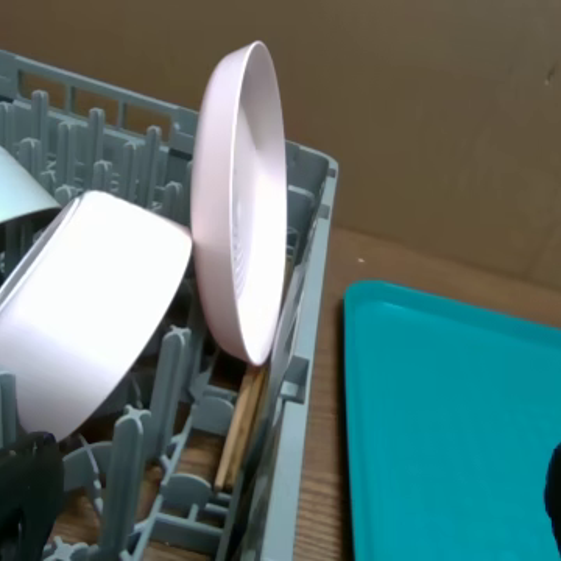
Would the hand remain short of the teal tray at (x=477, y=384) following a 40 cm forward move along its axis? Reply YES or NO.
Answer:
NO
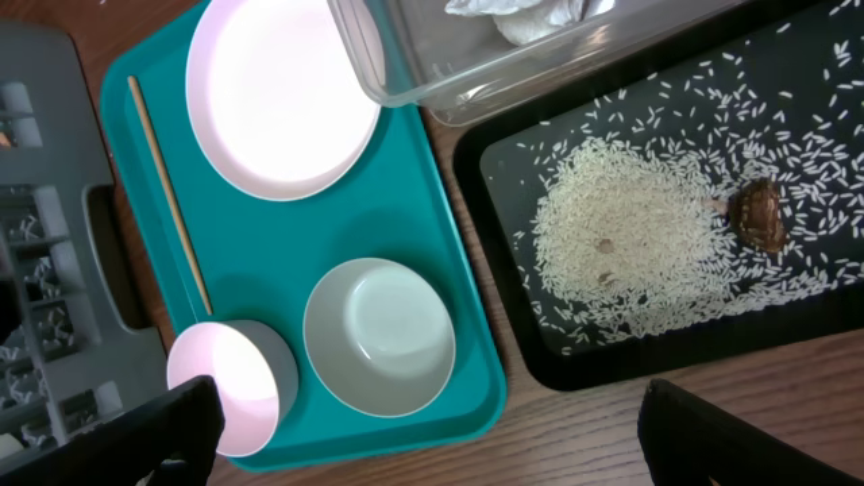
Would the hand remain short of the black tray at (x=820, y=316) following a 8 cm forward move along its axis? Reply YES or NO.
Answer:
YES
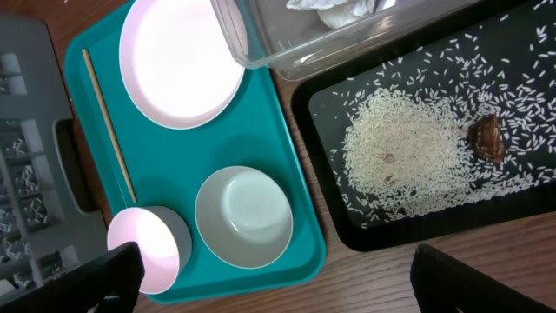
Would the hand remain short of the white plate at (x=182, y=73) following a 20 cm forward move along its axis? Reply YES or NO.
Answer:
YES
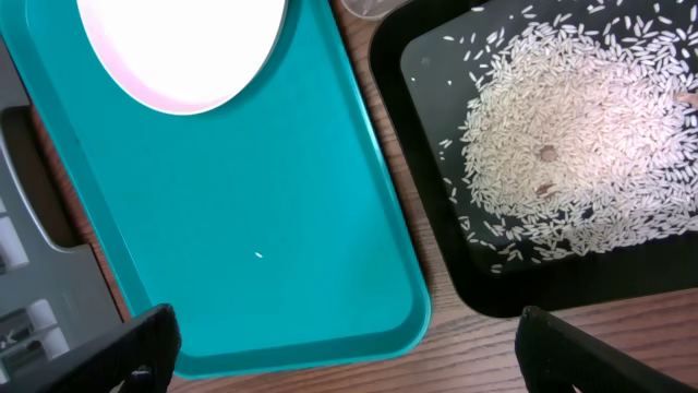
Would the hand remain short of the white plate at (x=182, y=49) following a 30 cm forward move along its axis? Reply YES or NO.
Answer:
NO
